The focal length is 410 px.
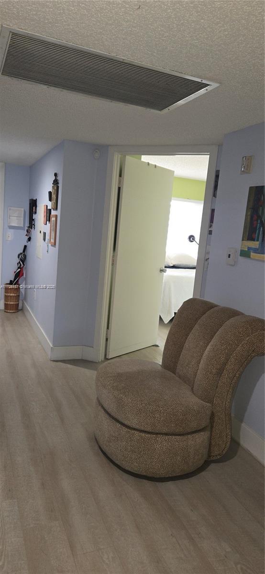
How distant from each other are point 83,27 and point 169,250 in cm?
598

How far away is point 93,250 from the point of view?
4094mm

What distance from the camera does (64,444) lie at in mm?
2621

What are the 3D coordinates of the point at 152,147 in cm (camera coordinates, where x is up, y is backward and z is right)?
(126, -367, 18)

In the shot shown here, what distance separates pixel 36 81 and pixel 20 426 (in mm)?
2149

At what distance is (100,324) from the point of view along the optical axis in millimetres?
4121

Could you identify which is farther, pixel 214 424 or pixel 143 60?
pixel 214 424

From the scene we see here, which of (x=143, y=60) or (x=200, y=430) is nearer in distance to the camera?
(x=143, y=60)

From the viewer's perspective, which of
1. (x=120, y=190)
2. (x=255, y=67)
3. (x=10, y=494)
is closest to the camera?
(x=255, y=67)

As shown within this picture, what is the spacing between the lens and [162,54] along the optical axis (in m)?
1.73

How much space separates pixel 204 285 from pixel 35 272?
8.42ft

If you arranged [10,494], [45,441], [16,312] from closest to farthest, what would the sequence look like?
[10,494] → [45,441] → [16,312]

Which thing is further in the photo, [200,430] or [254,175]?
[254,175]

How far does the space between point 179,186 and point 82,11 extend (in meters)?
6.06

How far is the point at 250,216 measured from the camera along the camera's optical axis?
273 cm

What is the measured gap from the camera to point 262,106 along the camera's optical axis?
2291mm

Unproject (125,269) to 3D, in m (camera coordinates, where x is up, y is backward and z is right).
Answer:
(0.19, -4.20, -0.07)

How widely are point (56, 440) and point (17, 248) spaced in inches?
157

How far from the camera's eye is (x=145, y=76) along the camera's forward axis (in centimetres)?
197

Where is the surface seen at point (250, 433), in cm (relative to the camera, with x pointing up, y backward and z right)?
(-98, -272, 79)

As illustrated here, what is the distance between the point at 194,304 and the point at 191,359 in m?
0.44

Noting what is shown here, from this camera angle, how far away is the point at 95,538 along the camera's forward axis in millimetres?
1854

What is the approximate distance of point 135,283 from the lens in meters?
4.35
